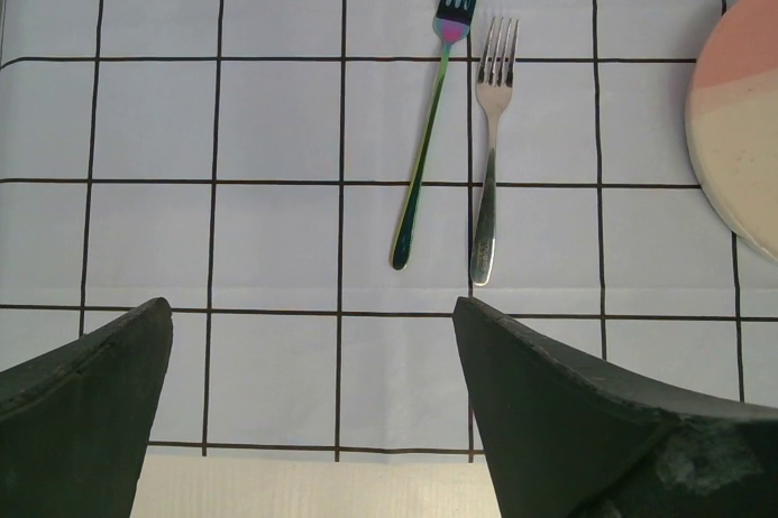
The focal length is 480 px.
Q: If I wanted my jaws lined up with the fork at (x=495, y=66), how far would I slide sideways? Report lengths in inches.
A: Right 4.7 in.
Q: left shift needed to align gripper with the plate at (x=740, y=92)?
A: No.
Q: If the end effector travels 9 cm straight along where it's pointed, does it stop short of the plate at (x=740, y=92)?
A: Yes.
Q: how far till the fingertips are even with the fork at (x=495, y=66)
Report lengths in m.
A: Approximately 0.210 m.
